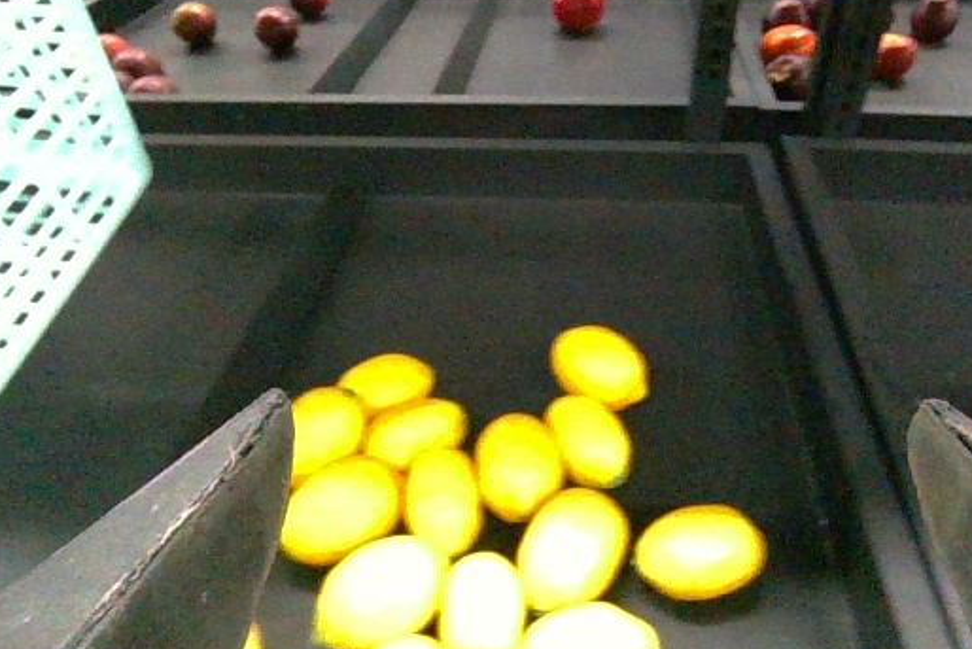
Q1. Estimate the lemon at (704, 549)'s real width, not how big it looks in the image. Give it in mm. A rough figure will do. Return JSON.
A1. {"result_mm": 58}

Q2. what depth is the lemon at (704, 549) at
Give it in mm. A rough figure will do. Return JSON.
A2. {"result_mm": 488}

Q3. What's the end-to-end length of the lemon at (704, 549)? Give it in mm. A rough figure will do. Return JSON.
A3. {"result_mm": 90}

